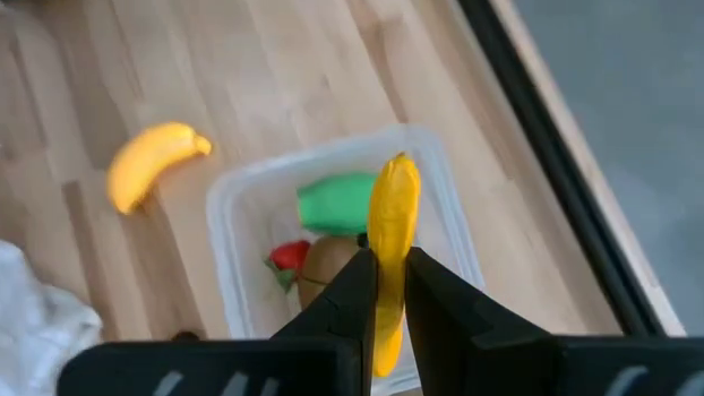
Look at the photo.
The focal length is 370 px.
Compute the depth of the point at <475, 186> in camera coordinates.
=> 12.3in.
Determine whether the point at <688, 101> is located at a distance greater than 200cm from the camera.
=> no
